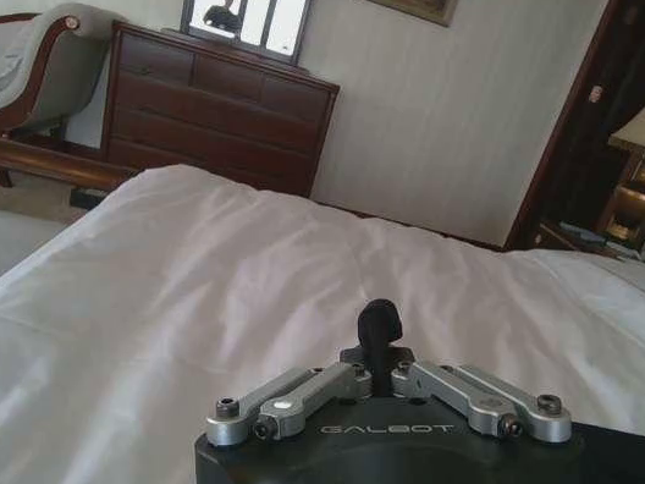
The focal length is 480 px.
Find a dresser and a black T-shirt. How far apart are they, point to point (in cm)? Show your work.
Dresser: at (210, 105), depth ≈ 254.5 cm
Black T-shirt: at (218, 16), depth ≈ 279.7 cm
Difference across the image ≈ 59.8 cm
Depth difference = 279.7 - 254.5 = 25.2 cm
Total distance = sqrt(difference across the image^2 + depth difference^2) = sqrt(59.8^2 + 25.2^2) = 64.9 cm
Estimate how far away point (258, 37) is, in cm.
287.2
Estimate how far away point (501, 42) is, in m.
3.099
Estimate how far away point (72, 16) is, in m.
2.096
